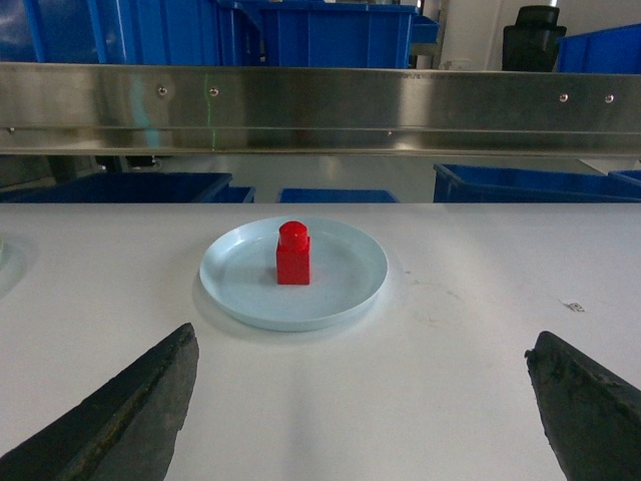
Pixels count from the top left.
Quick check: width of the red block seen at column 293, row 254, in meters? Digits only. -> 0.030
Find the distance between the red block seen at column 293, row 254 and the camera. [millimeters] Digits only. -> 371
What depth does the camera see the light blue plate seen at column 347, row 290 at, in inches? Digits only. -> 15.2
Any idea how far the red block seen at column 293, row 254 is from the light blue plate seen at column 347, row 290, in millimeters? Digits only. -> 63
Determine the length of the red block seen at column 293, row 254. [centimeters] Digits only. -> 6.3
